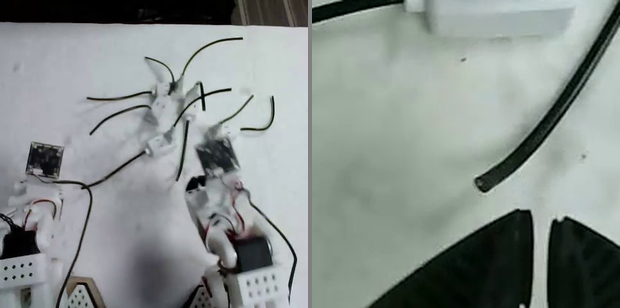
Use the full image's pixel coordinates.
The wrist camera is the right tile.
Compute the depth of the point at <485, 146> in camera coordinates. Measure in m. I'd say 0.224 metres.
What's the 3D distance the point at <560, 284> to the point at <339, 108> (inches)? My estimate is 5.1 inches.
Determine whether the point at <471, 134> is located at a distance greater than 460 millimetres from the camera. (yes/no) no
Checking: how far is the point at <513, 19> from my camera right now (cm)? That's 22.6 centimetres.
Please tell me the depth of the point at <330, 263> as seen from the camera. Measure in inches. 8.5 inches or so.
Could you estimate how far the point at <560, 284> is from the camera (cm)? Close to 12.5 centimetres.
